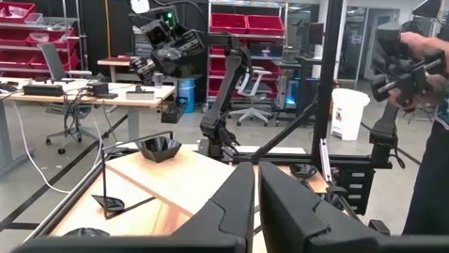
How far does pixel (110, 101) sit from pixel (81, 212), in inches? 58.5 inches.
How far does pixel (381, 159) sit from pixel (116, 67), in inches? 153.5 inches.
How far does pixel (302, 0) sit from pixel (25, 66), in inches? 162.7 inches.
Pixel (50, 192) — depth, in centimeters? 240.9 centimeters.
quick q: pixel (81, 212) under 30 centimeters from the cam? No.
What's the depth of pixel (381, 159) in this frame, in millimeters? 1080 millimeters.
